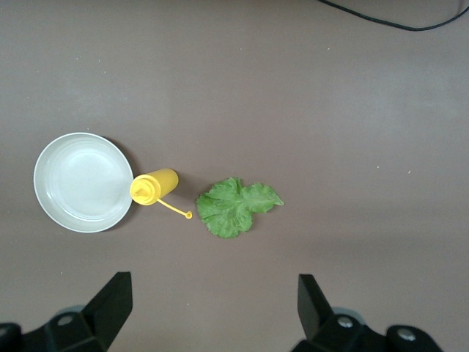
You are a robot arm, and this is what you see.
> gripper to the yellow squeeze bottle near column 149, row 187: go left or go right?
Left.
> How far is the green lettuce leaf near column 227, row 207 from my fingertips?
39.8 centimetres.
> Determine the axial distance between the fingertips and the yellow squeeze bottle near column 149, row 187.
25.9 centimetres.
